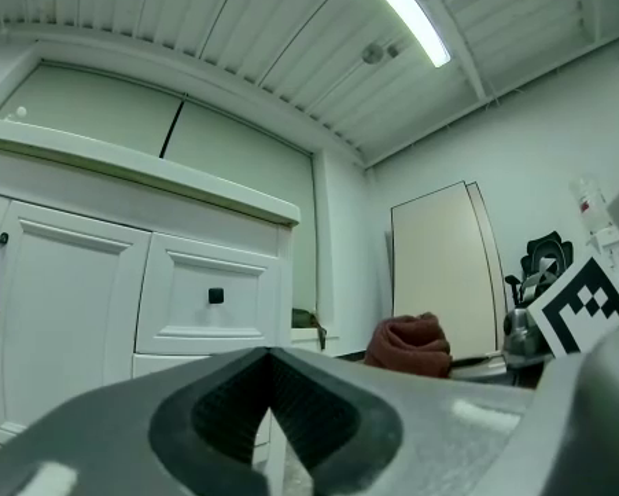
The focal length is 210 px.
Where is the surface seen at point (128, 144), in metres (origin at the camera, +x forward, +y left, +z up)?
(1.165, 1.439, 0.867)

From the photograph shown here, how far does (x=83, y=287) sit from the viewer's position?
0.705ft

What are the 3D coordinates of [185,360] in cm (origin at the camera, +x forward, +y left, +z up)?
(30.9, 21.8, -21.4)

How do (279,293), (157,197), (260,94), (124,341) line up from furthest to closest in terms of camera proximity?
(260,94)
(279,293)
(157,197)
(124,341)

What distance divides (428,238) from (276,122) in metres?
2.111

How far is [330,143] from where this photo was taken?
103.01 inches

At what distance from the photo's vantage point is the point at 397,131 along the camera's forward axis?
266.1cm

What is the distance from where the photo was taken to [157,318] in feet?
0.965

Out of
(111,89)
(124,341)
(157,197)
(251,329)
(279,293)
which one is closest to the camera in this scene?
(124,341)

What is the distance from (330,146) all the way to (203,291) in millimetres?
2762

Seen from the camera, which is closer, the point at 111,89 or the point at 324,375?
the point at 324,375

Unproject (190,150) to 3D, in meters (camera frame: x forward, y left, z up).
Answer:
(1.550, 1.049, 0.901)

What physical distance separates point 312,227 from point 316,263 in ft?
1.349

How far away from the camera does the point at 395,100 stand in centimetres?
219.8

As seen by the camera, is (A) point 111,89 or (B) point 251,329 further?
(A) point 111,89

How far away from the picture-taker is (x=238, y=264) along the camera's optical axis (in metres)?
0.430

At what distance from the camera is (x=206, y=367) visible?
3.01 inches

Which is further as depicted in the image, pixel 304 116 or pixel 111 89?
pixel 304 116

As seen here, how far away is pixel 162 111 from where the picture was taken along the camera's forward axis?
142.2cm

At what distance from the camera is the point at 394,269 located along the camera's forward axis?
2.199 m

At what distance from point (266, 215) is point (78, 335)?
469mm

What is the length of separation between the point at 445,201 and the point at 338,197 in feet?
3.903

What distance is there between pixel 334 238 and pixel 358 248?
1.484 ft
